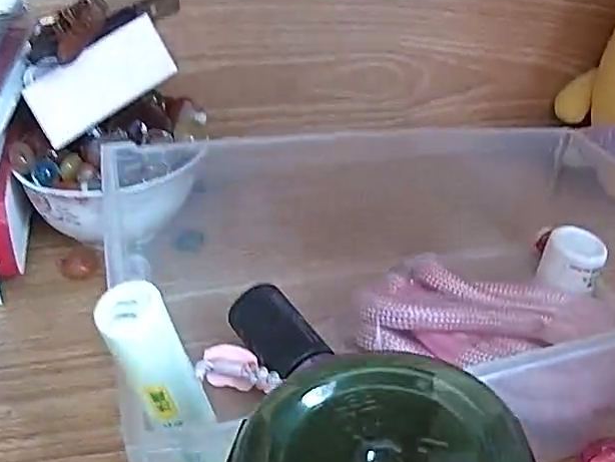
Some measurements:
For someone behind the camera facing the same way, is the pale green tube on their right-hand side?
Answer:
no
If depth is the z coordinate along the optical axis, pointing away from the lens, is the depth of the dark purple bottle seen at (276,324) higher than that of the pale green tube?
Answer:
yes
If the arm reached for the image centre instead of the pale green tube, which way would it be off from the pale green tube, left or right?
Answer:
right
